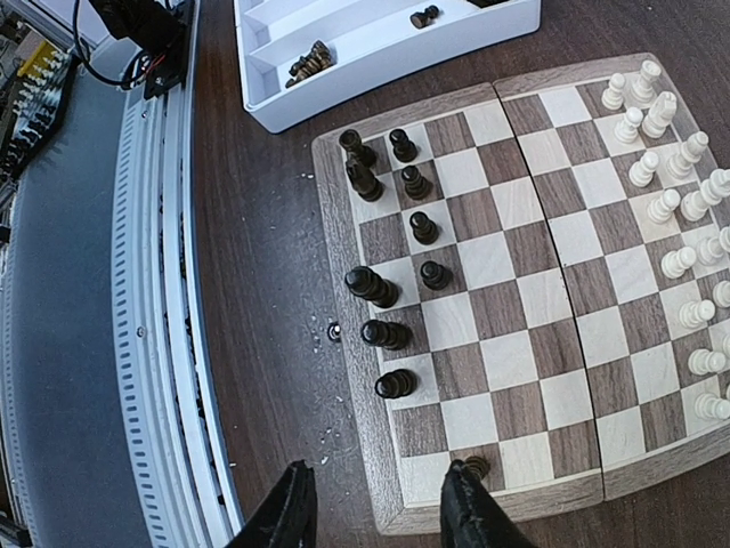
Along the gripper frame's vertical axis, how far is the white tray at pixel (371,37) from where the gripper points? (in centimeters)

Move the gripper 16.0 cm up.

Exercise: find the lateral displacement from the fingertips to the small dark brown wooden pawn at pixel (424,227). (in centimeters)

2.9 cm to the right, more or less.

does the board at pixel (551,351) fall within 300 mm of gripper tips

Yep.

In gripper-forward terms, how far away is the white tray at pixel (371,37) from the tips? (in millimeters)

Roughly 319 mm ahead of the tips.

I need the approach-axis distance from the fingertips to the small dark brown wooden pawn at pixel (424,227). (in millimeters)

Approx. 149 mm.

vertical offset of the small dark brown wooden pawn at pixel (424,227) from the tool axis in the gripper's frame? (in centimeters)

It's 2.2 cm up in the gripper's frame.

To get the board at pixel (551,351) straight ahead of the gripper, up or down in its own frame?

The gripper should go down.

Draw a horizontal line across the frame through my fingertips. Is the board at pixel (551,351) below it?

Nope.

